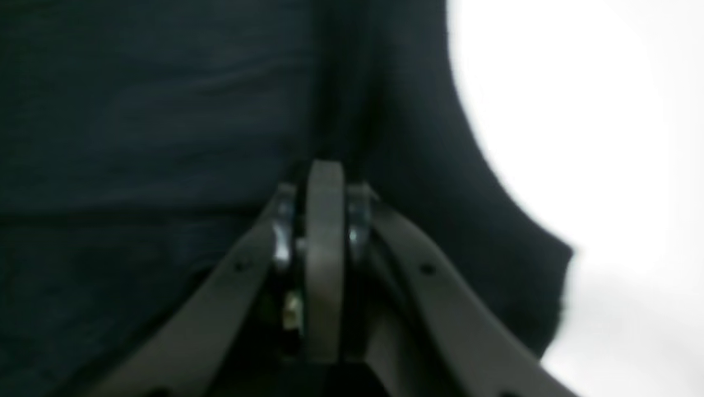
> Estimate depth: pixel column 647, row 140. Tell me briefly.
Approximately 16.2 cm.
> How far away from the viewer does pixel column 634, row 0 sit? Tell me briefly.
It's roughly 16.4 cm from the lens.
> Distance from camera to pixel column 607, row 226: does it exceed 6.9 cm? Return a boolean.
True
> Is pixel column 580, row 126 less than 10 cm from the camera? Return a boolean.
False
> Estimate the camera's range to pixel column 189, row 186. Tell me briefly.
17.0 cm, roughly.
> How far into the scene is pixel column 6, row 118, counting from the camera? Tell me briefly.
The depth is 17.2 cm.
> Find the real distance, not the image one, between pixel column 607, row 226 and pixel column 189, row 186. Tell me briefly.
Somewhere around 15.3 cm.
